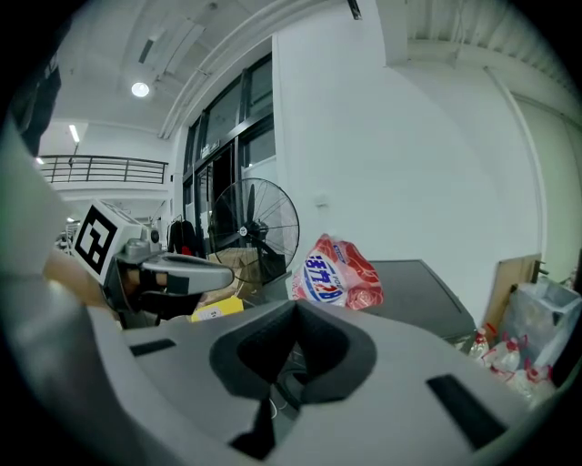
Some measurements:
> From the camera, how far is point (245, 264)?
55 in.
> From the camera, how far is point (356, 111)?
32 in.
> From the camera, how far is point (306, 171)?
42 in.
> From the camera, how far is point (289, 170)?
45 in.
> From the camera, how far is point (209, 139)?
103 in.
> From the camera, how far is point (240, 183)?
40 in.
